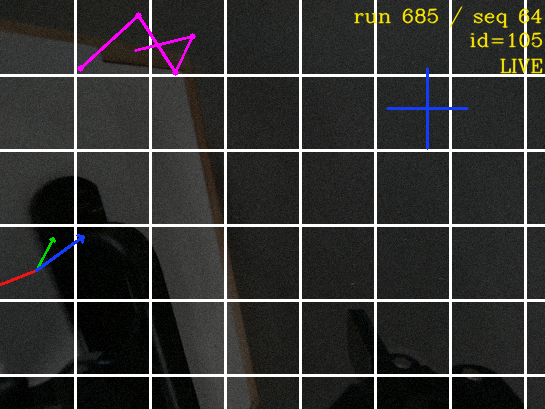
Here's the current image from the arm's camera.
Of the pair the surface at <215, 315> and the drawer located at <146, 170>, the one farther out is the surface at <215, 315>.
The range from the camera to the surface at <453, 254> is 24 centimeters.
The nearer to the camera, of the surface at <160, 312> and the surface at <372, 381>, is the surface at <372, 381>.
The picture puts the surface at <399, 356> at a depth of 11 centimeters.
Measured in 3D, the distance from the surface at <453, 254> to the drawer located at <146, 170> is 22 centimeters.
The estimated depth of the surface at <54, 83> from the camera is 15 centimeters.
